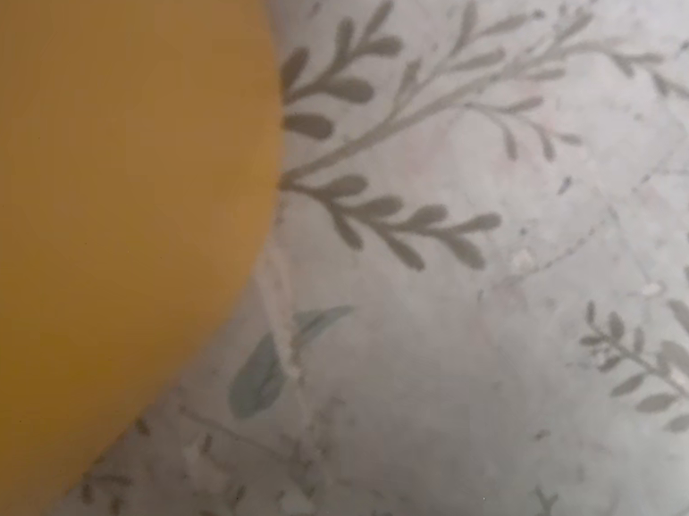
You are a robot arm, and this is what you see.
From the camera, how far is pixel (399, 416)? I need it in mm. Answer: Depth: 93 mm.
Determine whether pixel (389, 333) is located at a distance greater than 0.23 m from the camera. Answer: no
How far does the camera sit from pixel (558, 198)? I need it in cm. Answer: Its depth is about 8.1 cm.
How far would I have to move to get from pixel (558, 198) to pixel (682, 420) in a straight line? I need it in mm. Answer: 37 mm
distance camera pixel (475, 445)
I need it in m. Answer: 0.090 m or so.
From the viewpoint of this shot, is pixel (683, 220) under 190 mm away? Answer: yes
